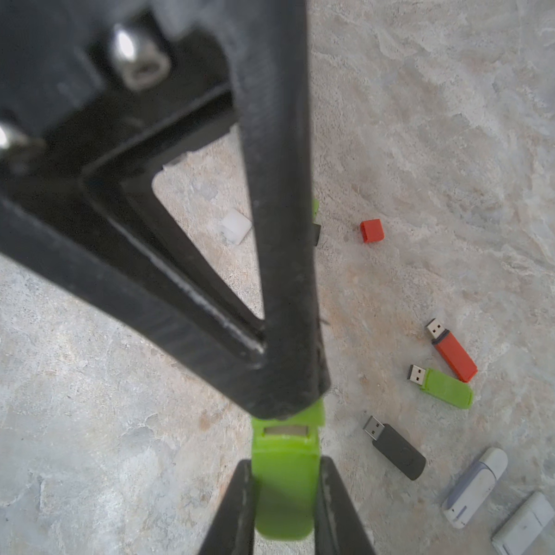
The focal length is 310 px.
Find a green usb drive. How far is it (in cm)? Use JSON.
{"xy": [445, 388], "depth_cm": 25.2}
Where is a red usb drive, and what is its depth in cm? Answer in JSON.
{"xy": [445, 343], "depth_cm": 26.1}
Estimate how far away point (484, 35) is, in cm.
35.0
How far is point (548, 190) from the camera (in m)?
0.321
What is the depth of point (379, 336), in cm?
26.1
